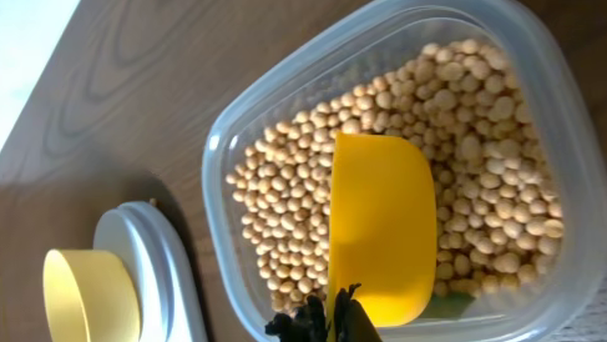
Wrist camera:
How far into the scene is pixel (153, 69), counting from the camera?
Around 38.2 centimeters.

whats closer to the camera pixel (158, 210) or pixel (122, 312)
pixel (122, 312)

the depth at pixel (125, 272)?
Somewhere near 35.2 centimeters.

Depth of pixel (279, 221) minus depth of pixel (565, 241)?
It's 9.1 centimeters farther away.

